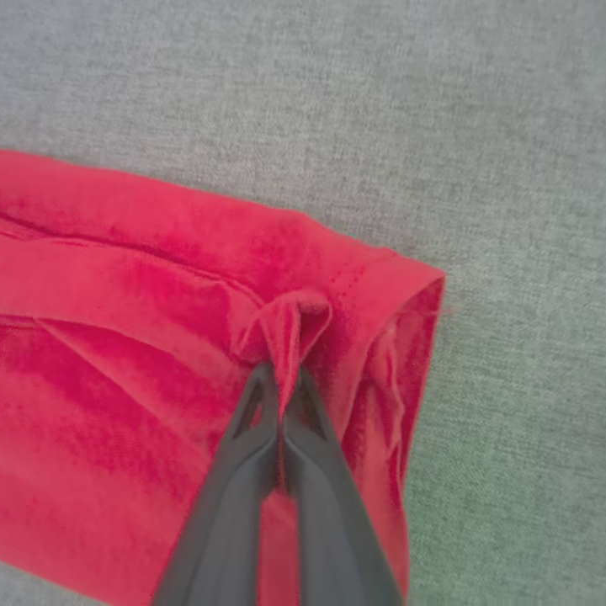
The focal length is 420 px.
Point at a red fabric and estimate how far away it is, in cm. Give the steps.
Position in the image: (15, 310)
Edge pixels: (17, 565), (110, 171)
Size in the image = √((110 - 17)² + (565 - 171)²) = 405 px
Physical size ≈ 13.1 cm
Distance from the camera = focal length × physical size / size in the image = 420 × 13.1 / 405 = 13.6 cm
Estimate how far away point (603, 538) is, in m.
0.104
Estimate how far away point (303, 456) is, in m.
0.072
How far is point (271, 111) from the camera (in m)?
0.130
